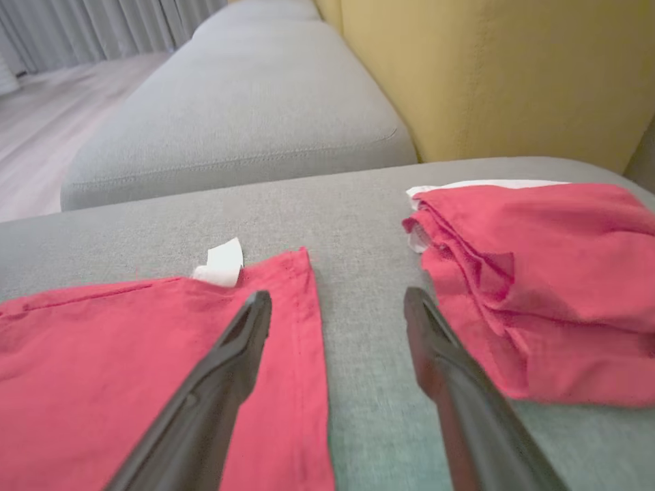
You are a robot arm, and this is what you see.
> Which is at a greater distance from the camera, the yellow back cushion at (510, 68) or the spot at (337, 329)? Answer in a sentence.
Of the two, the yellow back cushion at (510, 68) and the spot at (337, 329), the farther is the yellow back cushion at (510, 68).
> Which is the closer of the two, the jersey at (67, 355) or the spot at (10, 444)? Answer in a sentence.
Between the jersey at (67, 355) and the spot at (10, 444), the lens is nearest to the spot at (10, 444).
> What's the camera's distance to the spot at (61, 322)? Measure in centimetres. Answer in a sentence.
Along the camera's viewing axis, the spot at (61, 322) is 19.7 cm out.
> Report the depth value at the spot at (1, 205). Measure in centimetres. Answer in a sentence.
From the lens, the spot at (1, 205) is about 117.7 cm away.
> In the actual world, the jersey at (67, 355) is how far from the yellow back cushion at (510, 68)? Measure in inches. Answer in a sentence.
The distance from the jersey at (67, 355) to the yellow back cushion at (510, 68) is 19.4 in.
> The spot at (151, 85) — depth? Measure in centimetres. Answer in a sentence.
The camera sees the spot at (151, 85) at a depth of 74.1 cm.
